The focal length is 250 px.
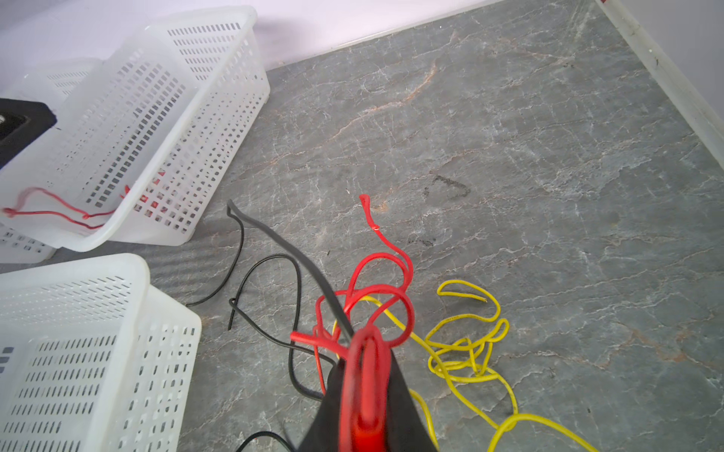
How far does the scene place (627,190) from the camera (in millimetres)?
236

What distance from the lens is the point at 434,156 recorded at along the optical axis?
0.993 feet

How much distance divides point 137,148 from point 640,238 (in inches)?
26.66

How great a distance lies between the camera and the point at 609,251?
219 millimetres

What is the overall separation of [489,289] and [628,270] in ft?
0.358

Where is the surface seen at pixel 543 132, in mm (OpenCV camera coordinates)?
(196, -88, 280)

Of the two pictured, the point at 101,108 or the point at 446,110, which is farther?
the point at 101,108

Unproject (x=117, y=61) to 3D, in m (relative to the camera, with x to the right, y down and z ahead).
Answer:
(-0.400, -0.234, 0.408)

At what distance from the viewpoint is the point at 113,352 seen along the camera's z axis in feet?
0.584

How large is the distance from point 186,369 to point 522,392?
1.002 feet

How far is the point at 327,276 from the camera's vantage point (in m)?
0.275

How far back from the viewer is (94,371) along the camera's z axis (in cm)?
29.3

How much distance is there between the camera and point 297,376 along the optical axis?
24.1 centimetres

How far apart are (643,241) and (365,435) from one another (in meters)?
0.285

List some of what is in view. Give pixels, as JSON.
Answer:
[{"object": "cables", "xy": [368, 352]}]

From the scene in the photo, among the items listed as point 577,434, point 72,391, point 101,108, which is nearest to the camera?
point 577,434

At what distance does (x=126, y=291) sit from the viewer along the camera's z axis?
0.809 feet

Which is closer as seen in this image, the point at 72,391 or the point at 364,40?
the point at 72,391
